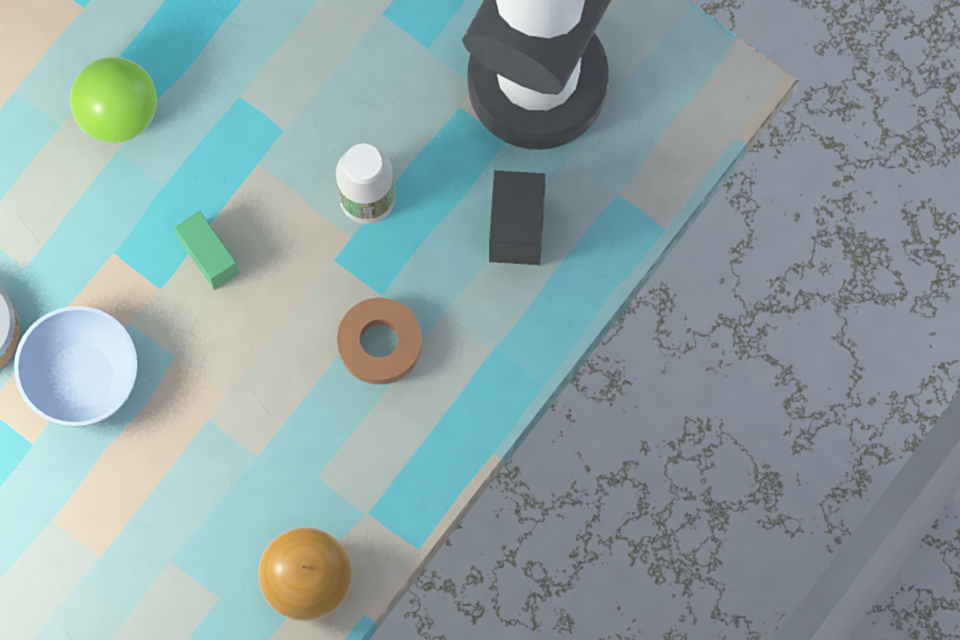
camera-to-block @ x=517, y=217 distance: 2.92m
distance the block @ x=517, y=217 to the bottle @ x=365, y=184: 0.13m
the point at x=95, y=76 distance from the point at x=593, y=49: 0.41m
the bottle @ x=365, y=184 distance from lens: 2.90m
Euclidean distance the point at x=301, y=557 to the point at x=114, y=482: 0.19m
dist the point at x=117, y=369 to the point at x=120, y=327: 0.04m
